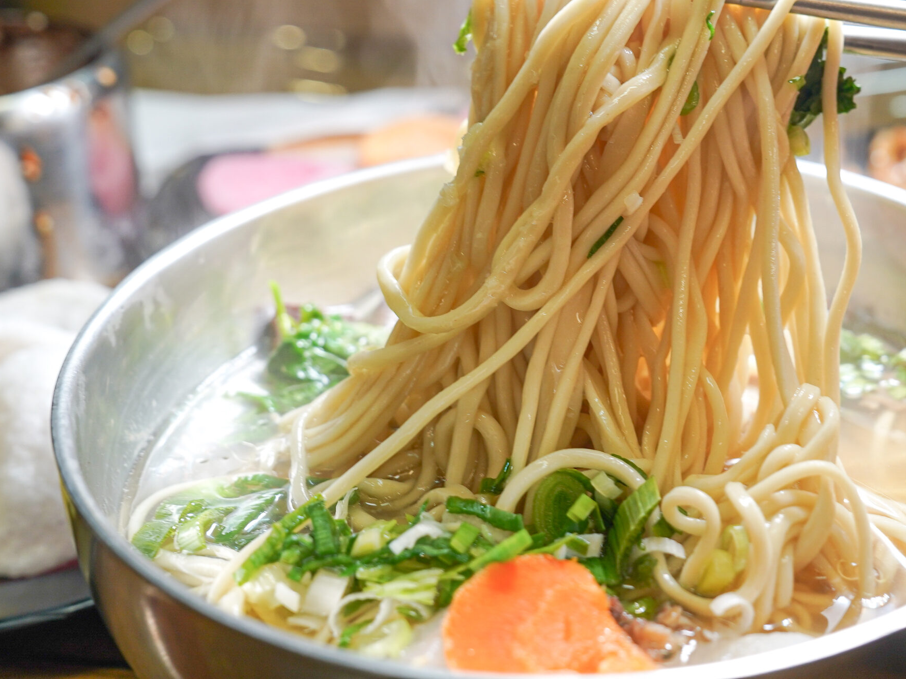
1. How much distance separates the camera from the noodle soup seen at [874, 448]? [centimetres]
36.7 cm
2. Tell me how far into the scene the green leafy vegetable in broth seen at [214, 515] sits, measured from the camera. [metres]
0.343 m
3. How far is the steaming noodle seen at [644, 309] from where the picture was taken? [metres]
0.355 m
